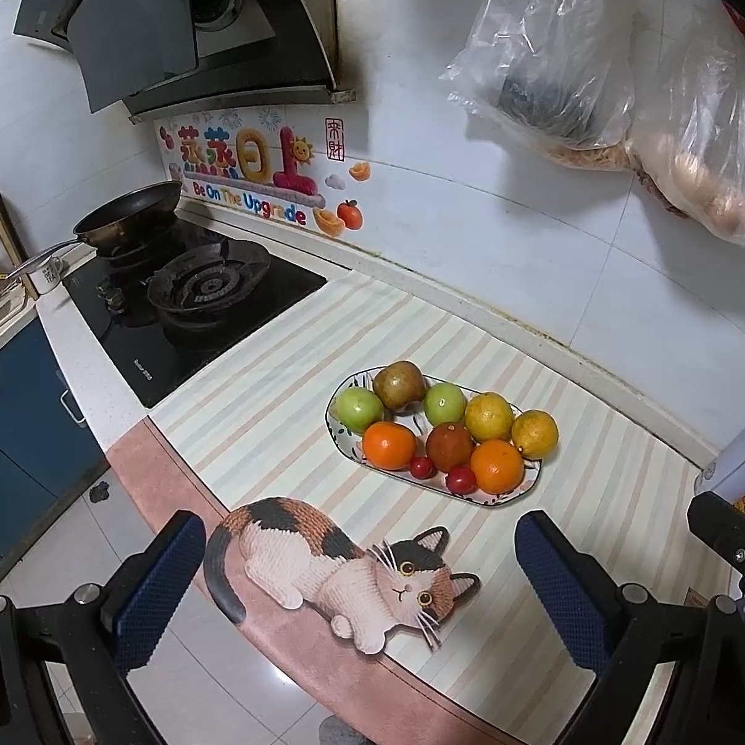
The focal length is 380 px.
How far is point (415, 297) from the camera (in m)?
0.66
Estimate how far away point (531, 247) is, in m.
0.46
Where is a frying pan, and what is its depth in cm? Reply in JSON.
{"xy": [124, 220], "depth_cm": 68.4}
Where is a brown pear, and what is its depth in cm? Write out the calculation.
Pixel: (398, 385)
Edge pixels: (377, 396), (421, 374)
Size in the image = √((421 - 377)² + (396 - 374)²) = 49 px
True size ≈ 6.1 cm
Depth = focal length × true size / size in the image = 380 × 6.1 / 49 = 47.3 cm
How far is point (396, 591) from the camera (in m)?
0.37
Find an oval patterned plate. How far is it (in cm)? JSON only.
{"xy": [350, 444], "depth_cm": 46.3}
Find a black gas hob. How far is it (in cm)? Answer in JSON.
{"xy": [155, 354], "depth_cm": 58.9}
